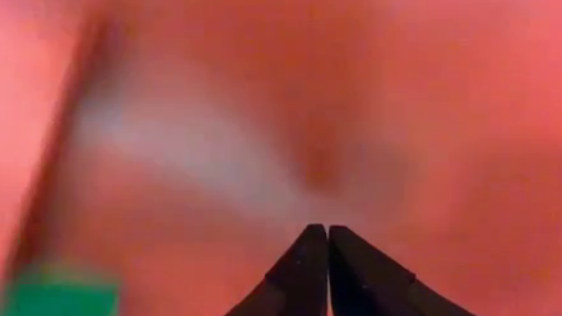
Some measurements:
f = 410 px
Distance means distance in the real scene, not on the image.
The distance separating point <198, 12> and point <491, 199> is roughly 102 millimeters.
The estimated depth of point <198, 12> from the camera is 95 millimeters.
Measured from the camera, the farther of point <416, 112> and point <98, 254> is point <98, 254>.
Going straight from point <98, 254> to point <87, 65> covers 63 millimeters.
